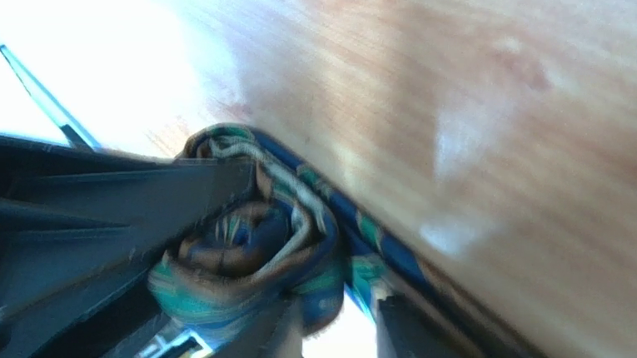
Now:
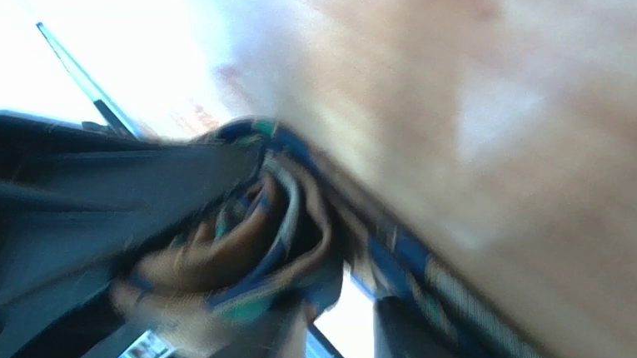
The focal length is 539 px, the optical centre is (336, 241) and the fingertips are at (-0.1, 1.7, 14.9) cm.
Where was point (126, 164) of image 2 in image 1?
[120, 183]
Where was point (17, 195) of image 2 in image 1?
[14, 212]
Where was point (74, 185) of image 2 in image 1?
[70, 202]
